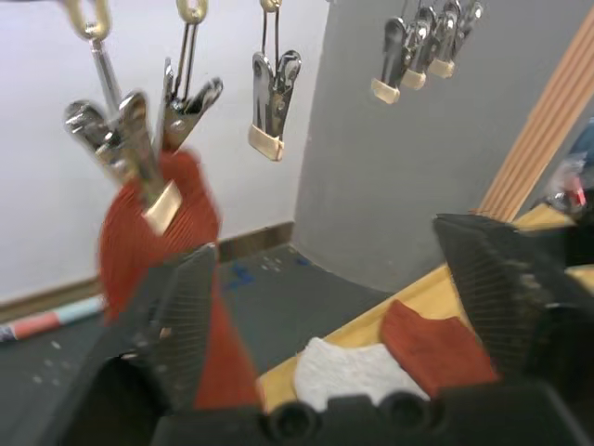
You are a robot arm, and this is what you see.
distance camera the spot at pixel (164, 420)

approximately 5.8 centimeters

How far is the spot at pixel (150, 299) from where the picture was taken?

approximately 7.5 centimeters

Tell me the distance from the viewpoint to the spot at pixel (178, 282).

approximately 8.1 centimeters

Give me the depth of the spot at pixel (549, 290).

approximately 6.7 centimeters

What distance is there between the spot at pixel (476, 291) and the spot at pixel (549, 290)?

approximately 1.7 centimeters

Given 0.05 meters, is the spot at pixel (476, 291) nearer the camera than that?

no

